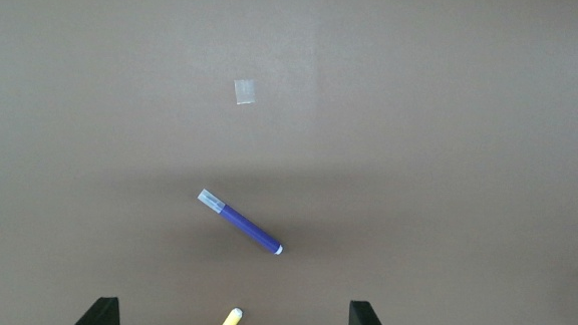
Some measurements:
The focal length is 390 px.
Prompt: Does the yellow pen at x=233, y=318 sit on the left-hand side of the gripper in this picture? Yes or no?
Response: Yes

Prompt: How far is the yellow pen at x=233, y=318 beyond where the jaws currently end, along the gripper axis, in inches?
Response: Still 13.7 in.

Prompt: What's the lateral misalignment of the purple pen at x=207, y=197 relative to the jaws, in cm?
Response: Probably 6.0 cm left.

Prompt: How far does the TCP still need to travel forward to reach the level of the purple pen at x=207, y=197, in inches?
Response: Roughly 13.7 in ahead of the tips.

